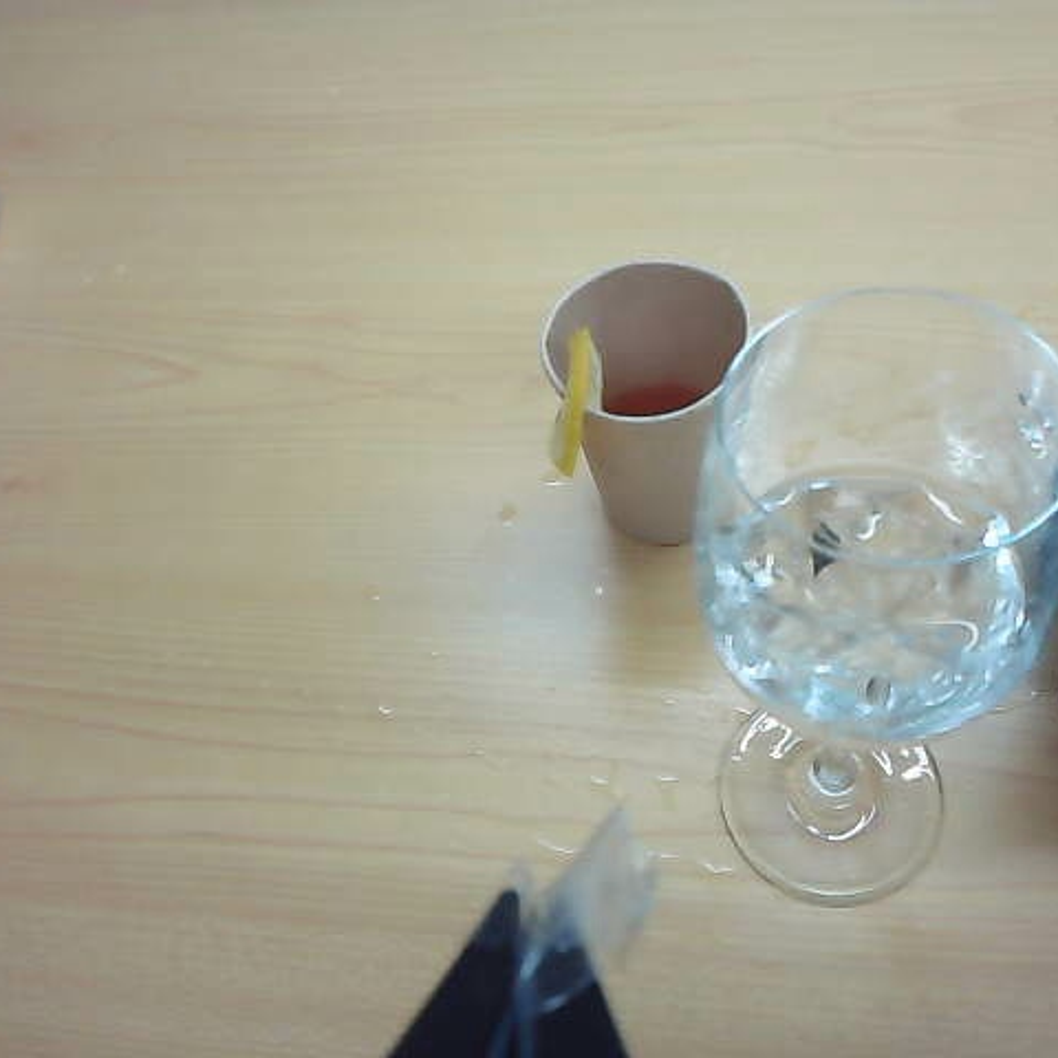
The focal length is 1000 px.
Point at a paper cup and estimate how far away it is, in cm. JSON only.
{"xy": [653, 422], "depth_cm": 32.4}
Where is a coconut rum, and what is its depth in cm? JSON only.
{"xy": [873, 607], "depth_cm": 19.9}
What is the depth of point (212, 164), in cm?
58.7
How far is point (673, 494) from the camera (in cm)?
37.1
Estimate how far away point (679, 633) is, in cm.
38.3
